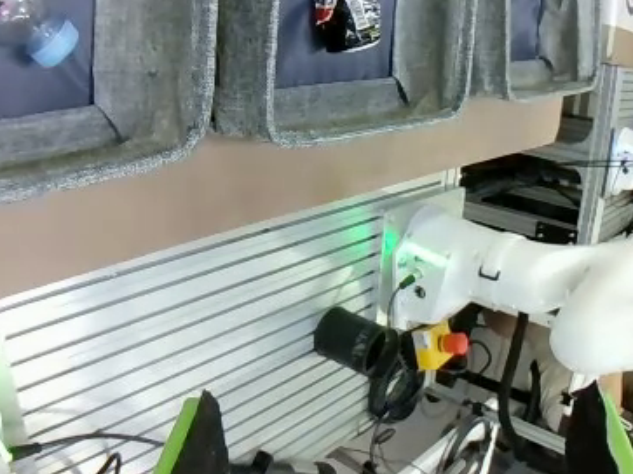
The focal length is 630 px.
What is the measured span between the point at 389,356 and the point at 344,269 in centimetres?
15.8

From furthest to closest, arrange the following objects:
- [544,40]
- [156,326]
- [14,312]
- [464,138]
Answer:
[544,40]
[464,138]
[156,326]
[14,312]

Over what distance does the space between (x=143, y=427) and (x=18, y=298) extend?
244 millimetres

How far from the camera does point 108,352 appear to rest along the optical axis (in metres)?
0.656

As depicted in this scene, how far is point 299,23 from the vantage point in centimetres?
53.4

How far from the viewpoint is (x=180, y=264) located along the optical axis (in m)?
0.701

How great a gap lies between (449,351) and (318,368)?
25.5 centimetres

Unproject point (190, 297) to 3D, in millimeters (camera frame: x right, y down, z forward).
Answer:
(-147, 70, 727)

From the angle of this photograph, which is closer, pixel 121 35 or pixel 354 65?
pixel 121 35

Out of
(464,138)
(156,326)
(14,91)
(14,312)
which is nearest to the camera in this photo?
(14,91)

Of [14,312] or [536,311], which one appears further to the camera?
[536,311]

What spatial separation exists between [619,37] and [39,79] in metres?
1.763

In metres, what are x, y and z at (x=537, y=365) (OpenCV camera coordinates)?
(0.937, 0.547, 2.541)

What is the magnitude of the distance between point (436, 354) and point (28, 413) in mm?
698

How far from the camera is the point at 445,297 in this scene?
984 mm

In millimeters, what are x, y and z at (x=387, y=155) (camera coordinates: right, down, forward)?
(78, -90, 692)

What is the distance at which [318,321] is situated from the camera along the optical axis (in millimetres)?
920

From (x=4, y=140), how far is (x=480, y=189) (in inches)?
84.50

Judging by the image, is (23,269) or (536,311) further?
(536,311)

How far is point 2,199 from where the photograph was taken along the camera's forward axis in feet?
1.026

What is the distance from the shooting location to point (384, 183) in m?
0.704

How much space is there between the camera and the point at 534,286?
87.7 cm

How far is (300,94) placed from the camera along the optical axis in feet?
1.848
